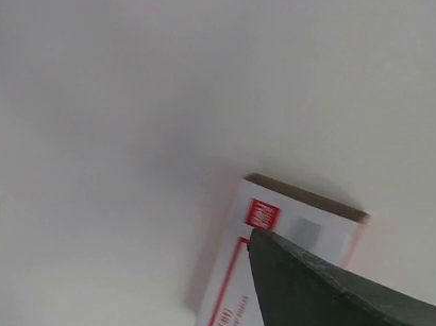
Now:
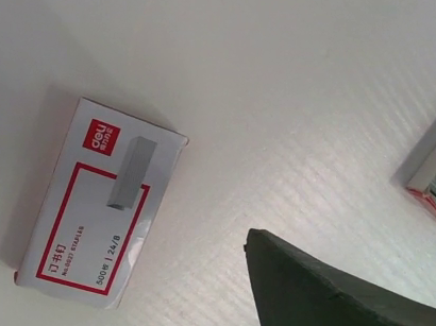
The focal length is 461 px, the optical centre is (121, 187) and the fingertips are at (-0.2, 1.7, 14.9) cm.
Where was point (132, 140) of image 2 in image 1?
[293, 221]
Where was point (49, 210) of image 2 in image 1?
[216, 277]
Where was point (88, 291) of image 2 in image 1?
out of view
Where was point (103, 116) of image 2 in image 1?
[263, 196]
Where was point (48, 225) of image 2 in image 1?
[215, 290]
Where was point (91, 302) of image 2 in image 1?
out of view
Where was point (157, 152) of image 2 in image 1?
[324, 235]
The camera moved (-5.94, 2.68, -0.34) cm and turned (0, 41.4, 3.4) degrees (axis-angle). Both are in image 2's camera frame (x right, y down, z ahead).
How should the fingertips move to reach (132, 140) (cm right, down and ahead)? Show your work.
Same point in image 1: (293, 221)
Lens distortion: small
Without the rotation = (293, 221) rotated by (0, -41.4, -3.4) degrees = (-53, 221)
Shift in x = -53 - 132 = -185 px
Pixels from centre = -53 - 121 = -174 px
Depth = (focal length * move right - pixels from centre * move ahead) / shift = (461 * (-5.94) - (-174) * (-0.34)) / (-185) = (-2738.34 - 59.16) / (-185) = -2797.5 / (-185) = 15.1 cm
Right of the camera = (x - centre x) * depth / focal length = (132 - 121) * 15.1 / 461 = 0.4 cm
Down from the camera = (y - centre y) * depth / focal length = (140 - 187) * 15.1 / 461 = -1.5 cm
Offset = (right, down, depth) - fingertips = (0.4, -1.5, 15.1) - (-0.2, 1.7, 14.9) = (0.6, -3.2, 0.2) cm
Would closing now pinch that exact spot? no
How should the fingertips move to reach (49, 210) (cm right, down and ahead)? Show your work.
Same point in image 1: (216, 277)
Lens distortion: small
Without the rotation = (216, 277) rotated by (0, -41.4, -3.4) degrees = (-136, 293)
Shift in x = -136 - 49 = -185 px
Pixels from centre = -136 - 121 = -257 px
Depth = (focal length * move right - pixels from centre * move ahead) / shift = (461 * (-5.94) - (-257) * (-0.34)) / (-185) = (-2738.34 - 87.38) / (-185) = -2825.72 / (-185) = 15.3 cm
Right of the camera = (x - centre x) * depth / focal length = (49 - 121) * 15.3 / 461 = -2.4 cm
Down from the camera = (y - centre y) * depth / focal length = (210 - 187) * 15.3 / 461 = 0.8 cm
Offset = (right, down, depth) - fingertips = (-2.4, 0.8, 15.3) - (-0.2, 1.7, 14.9) = (-2.2, -0.9, 0.4) cm
Would closing now pinch that exact spot? maybe
